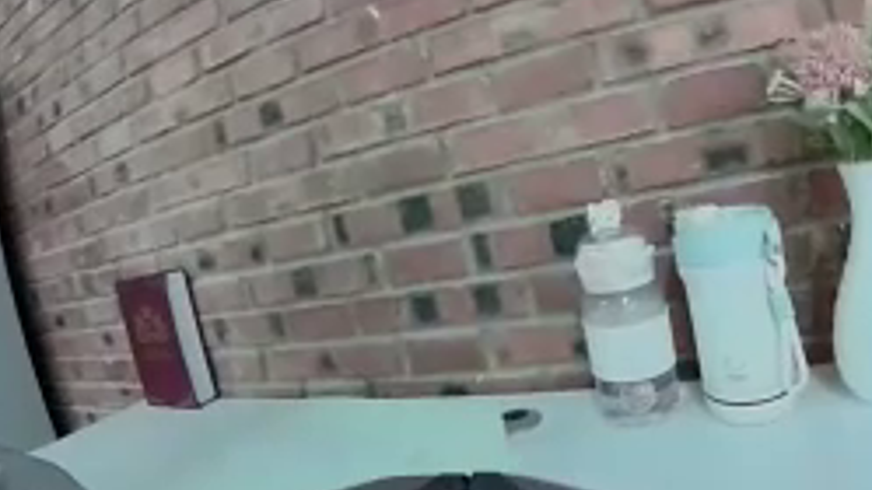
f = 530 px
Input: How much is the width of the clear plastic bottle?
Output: 7.7 cm.
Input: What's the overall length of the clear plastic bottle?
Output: 19.7 cm.
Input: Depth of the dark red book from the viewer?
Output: 74.7 cm.
